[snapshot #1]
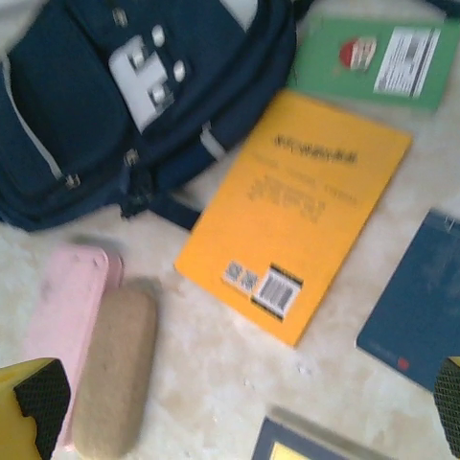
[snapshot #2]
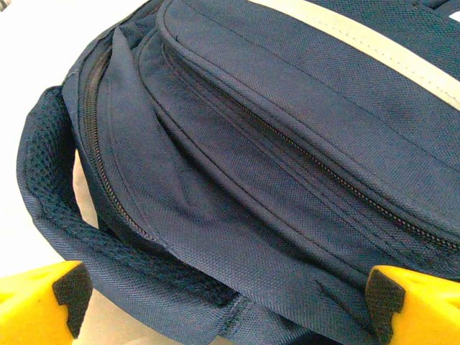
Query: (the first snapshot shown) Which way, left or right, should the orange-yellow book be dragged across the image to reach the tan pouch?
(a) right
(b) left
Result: (b)
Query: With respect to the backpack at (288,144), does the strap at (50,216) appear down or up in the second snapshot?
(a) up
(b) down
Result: (b)
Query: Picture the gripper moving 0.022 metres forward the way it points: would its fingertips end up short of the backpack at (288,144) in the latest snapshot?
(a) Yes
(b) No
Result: (a)
